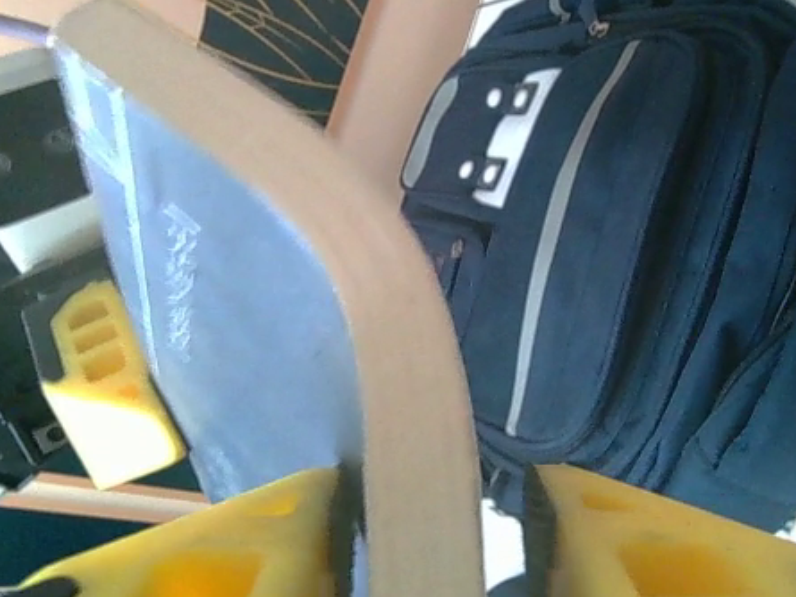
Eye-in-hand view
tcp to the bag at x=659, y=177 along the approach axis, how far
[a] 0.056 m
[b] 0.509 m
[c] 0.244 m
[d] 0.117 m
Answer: c
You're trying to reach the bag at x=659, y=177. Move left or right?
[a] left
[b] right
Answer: b
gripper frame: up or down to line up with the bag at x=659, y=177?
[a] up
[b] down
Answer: b
